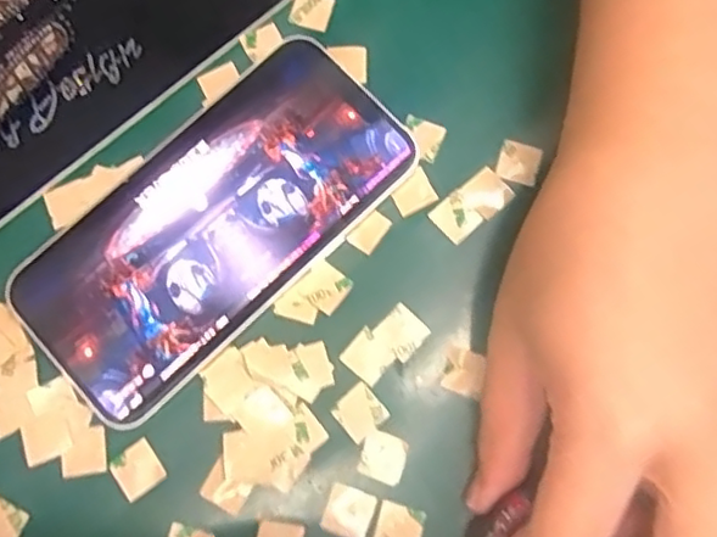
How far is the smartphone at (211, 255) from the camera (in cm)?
26.0
